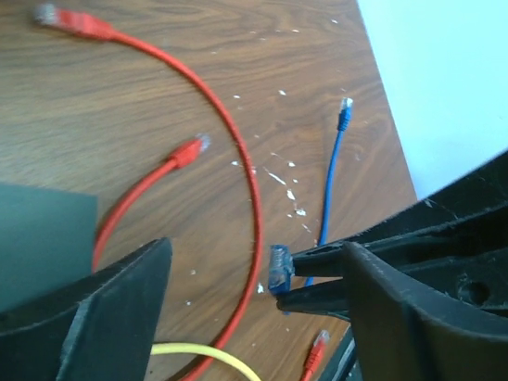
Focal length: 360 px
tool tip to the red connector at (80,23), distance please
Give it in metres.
0.185m
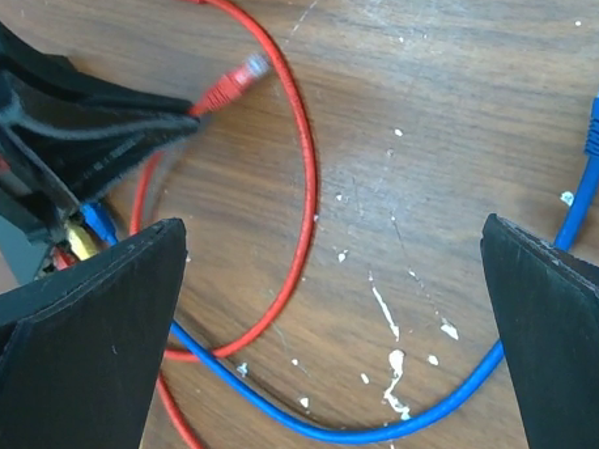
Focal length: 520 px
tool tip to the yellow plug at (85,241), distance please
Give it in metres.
0.287m
